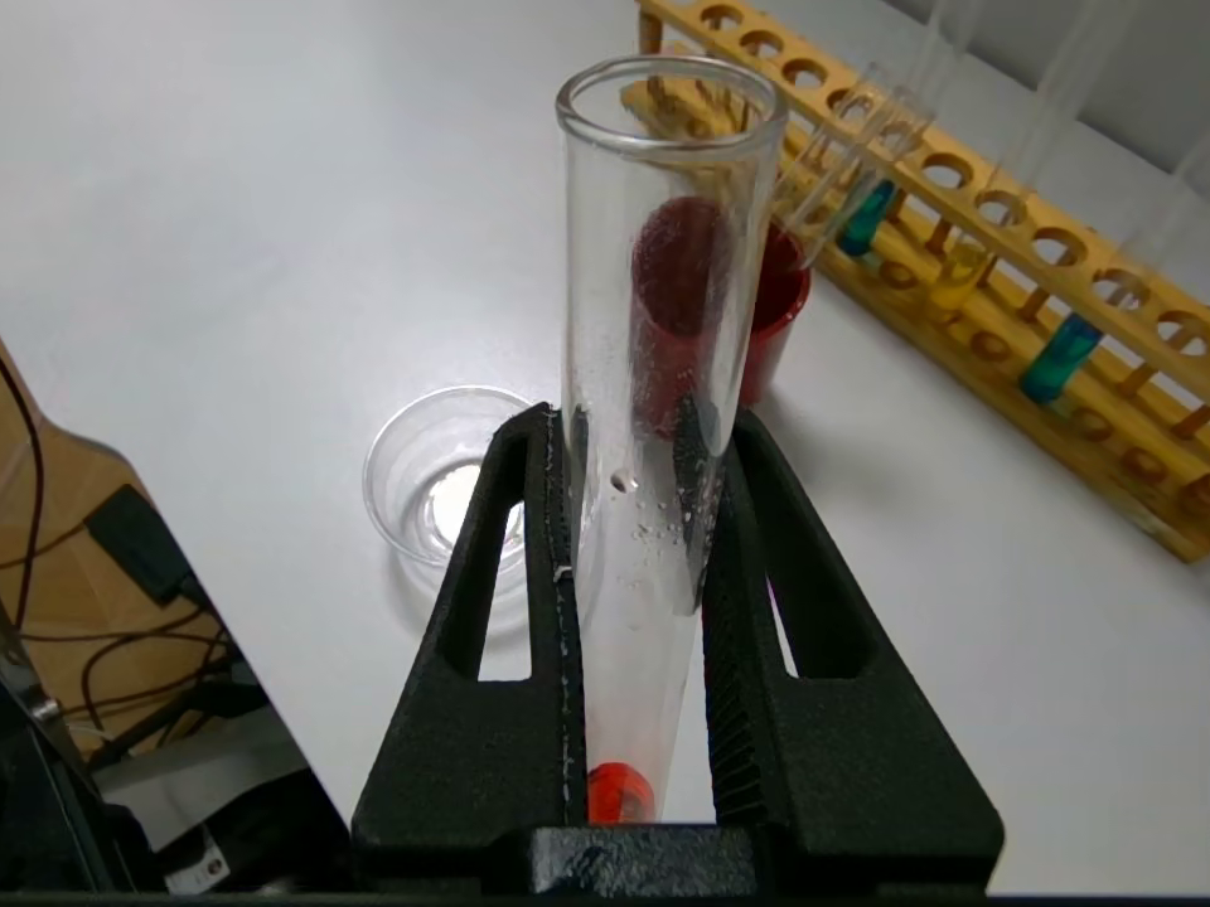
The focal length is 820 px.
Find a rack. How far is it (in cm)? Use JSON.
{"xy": [1133, 430], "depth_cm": 38.7}
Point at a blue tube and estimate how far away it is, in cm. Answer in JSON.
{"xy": [1077, 338], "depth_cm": 36.1}
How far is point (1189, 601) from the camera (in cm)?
36.1
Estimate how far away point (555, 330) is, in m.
0.44
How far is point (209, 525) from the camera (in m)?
0.39
